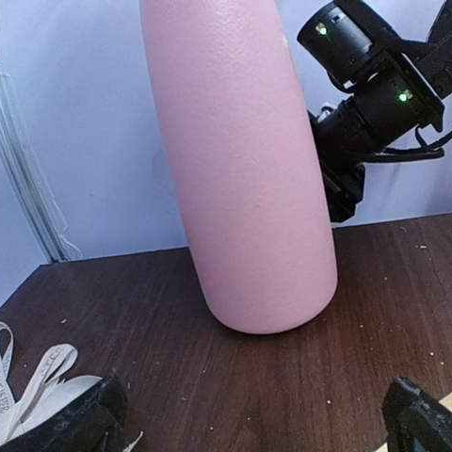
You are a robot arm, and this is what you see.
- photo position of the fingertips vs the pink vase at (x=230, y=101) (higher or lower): lower
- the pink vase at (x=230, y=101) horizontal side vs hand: left
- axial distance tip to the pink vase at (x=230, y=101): 127 mm
